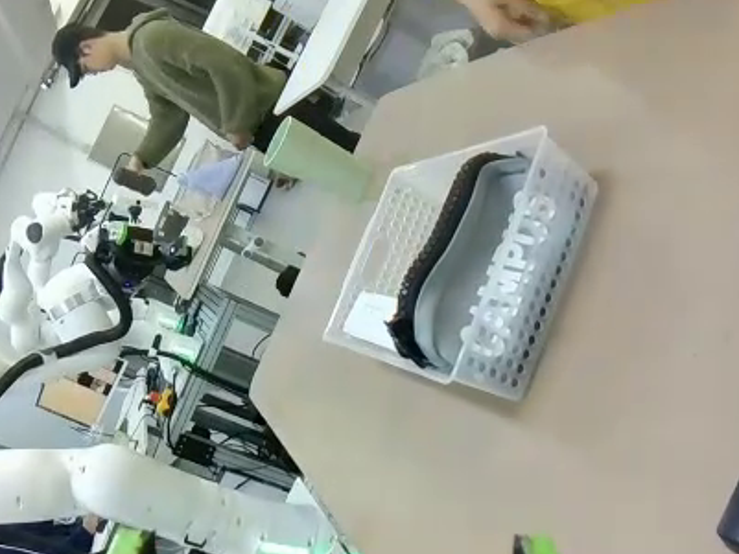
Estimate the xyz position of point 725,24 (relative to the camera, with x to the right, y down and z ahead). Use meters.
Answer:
(0.289, -0.207, 0.460)

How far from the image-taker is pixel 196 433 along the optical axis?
2.43 m

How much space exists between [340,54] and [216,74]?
0.64m

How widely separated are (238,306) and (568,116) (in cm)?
205.7

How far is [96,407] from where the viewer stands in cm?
298.3

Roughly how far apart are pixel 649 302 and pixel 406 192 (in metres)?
0.37

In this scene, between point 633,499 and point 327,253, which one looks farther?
point 327,253

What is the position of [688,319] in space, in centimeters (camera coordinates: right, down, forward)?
(20.6, 2.3, 39.5)

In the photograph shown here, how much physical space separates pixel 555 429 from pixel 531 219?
0.16 m

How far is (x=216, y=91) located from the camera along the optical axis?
2201 mm

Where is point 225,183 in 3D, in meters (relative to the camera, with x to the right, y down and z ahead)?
(-0.508, -0.342, 2.337)

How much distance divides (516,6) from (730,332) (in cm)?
58.8

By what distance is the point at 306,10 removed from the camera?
402.4 cm

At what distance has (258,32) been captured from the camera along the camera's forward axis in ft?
14.05

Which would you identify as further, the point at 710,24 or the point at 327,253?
the point at 327,253

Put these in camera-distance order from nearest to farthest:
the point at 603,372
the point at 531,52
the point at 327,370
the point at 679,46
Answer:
the point at 603,372 → the point at 679,46 → the point at 531,52 → the point at 327,370

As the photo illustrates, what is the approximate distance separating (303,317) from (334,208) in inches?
8.39

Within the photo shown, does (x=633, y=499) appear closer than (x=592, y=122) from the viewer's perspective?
Yes

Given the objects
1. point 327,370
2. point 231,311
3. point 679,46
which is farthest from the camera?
point 231,311

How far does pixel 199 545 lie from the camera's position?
0.91m

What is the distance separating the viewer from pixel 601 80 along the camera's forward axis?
1.947 ft

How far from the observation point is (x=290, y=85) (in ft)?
6.83

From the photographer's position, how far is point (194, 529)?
90.4cm
